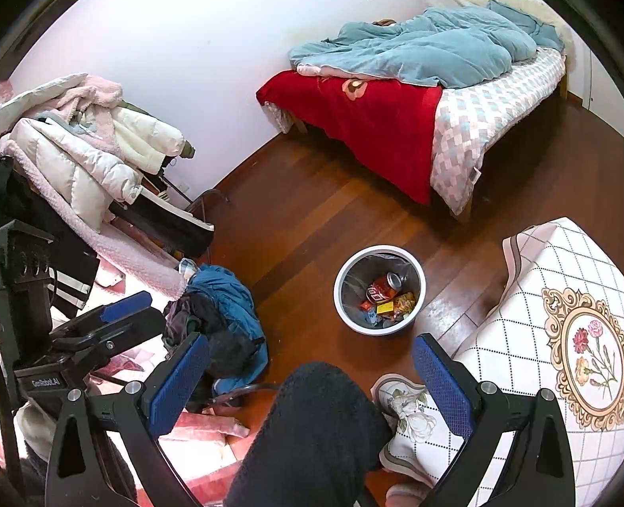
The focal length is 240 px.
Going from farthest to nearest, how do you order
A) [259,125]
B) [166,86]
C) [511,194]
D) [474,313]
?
[259,125] → [166,86] → [511,194] → [474,313]

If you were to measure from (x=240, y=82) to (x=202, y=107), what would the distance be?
314 millimetres

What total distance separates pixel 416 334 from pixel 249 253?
2.977 ft

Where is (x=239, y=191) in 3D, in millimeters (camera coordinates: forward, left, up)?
(1647, 512, 443)

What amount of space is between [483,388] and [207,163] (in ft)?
6.17

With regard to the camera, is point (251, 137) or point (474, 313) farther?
point (251, 137)

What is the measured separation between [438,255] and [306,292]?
54.9 centimetres

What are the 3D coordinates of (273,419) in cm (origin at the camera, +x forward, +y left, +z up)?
(32.9, 6.2, -26.9)

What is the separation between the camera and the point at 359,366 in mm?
759

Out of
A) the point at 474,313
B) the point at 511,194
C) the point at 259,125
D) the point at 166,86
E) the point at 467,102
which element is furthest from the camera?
the point at 259,125

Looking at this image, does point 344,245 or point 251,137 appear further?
point 251,137

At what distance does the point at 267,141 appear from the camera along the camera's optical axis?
1.75 meters

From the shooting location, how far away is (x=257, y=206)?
1.45 metres

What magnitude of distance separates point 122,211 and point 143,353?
521 millimetres

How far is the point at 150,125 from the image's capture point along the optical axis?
808 millimetres

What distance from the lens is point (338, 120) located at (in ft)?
3.23

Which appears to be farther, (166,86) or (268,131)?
(268,131)

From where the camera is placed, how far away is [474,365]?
0.29 m

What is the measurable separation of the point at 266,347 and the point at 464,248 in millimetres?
878

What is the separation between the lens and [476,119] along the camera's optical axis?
48.2cm

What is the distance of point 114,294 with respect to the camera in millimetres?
821

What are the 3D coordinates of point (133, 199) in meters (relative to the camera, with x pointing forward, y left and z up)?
(0.535, 0.494, 0.156)

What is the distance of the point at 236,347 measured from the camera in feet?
2.43
